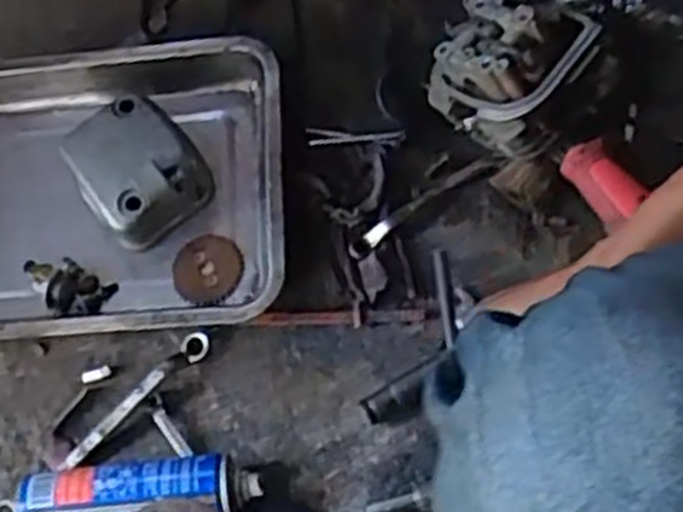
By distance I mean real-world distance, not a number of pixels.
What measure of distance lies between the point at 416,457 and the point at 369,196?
0.222 meters

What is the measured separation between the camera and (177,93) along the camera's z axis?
2.831 feet

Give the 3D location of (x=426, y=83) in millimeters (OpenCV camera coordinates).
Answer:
(74, -152, 837)

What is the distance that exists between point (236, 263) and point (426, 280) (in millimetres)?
161

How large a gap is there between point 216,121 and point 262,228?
134mm

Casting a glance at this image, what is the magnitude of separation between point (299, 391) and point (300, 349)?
0.115ft

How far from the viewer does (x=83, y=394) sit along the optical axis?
0.792 meters

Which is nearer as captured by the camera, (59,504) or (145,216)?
(59,504)

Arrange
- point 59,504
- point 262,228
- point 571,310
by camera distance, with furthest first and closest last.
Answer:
point 262,228 > point 59,504 > point 571,310

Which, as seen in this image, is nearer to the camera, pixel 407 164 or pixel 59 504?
pixel 59 504

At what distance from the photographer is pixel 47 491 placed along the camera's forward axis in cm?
70.4

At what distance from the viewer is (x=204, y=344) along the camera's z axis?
0.783m

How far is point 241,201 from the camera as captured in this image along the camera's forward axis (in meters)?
0.832

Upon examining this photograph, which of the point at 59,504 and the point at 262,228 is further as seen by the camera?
the point at 262,228

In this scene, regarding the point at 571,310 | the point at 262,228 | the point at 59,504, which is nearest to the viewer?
the point at 571,310

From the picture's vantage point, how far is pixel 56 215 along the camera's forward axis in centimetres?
84.8

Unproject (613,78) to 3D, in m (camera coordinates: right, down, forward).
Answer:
(0.217, -0.141, 0.761)

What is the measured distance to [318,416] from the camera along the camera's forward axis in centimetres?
76.3

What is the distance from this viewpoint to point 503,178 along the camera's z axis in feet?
2.633

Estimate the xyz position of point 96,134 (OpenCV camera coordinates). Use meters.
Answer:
(-0.214, -0.106, 0.825)

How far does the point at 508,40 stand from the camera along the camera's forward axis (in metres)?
0.747

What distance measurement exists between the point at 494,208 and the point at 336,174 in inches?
5.40

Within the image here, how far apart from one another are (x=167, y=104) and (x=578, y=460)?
2.211 ft
